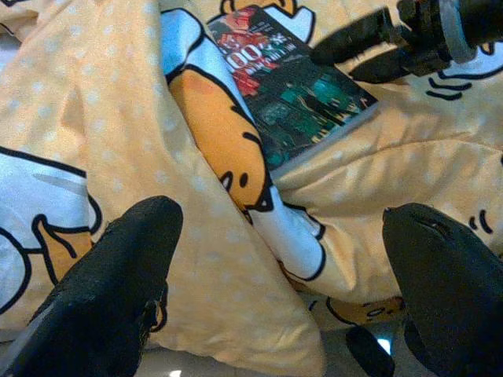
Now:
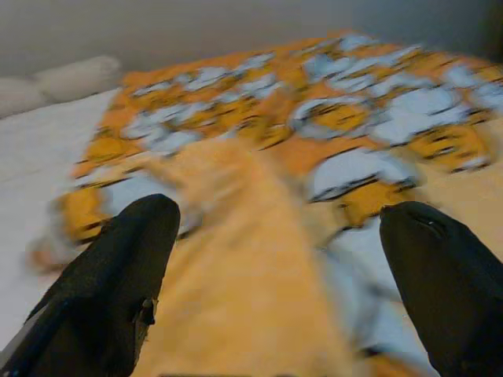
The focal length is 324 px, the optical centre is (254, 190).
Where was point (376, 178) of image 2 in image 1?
out of view
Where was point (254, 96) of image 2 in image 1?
out of view
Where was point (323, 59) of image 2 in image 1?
out of view
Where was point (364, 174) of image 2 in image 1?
out of view
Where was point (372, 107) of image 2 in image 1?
out of view
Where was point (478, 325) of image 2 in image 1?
on the gripper
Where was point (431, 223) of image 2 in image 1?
on the gripper
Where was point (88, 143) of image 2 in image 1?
out of view
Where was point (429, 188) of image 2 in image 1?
out of view
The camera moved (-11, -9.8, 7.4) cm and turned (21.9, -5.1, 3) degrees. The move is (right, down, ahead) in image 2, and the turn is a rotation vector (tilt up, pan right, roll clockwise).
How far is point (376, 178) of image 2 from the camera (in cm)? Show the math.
In image 1: out of view, so can't triangulate
Depth by eye ≈ 41.6 cm
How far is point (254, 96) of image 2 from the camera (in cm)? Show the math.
In image 1: out of view, so can't triangulate
Depth by eye ≈ 76.7 cm
